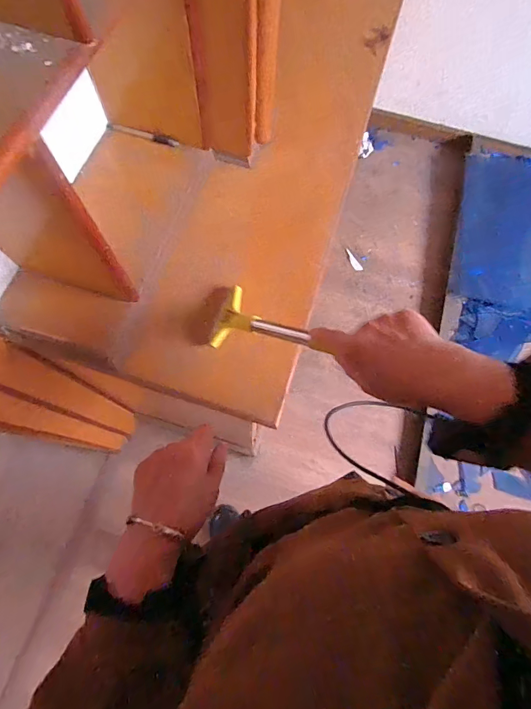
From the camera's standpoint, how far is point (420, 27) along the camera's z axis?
1.22 m

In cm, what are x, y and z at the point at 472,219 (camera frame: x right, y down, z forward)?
(71.6, -46.8, 134.4)

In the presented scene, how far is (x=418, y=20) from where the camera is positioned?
1213mm

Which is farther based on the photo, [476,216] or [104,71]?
[476,216]

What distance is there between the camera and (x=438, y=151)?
1432 mm

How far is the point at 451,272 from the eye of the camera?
4.336 feet

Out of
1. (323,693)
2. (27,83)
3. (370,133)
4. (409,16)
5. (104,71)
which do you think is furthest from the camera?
(370,133)

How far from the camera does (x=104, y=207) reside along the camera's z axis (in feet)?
2.02

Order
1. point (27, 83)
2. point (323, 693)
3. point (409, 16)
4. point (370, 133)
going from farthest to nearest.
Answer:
point (370, 133), point (409, 16), point (323, 693), point (27, 83)

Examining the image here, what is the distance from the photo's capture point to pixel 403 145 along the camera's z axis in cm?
147.3

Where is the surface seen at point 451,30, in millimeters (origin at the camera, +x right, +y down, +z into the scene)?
(582, -1015, 1168)

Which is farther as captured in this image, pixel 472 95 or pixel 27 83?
pixel 472 95

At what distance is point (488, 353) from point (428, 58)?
3.321 feet

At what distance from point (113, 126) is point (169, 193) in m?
0.15

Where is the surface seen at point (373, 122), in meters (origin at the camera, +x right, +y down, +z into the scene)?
(0.421, -0.901, 1.477)

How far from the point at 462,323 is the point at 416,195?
20.54 inches

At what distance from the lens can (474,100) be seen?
1272mm

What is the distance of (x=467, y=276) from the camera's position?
1.32 m

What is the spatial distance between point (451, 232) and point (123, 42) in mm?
1133

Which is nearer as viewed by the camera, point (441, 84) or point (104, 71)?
point (104, 71)

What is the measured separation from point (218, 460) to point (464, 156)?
146.6 centimetres

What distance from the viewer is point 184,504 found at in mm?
353

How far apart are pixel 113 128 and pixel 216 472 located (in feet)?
1.93
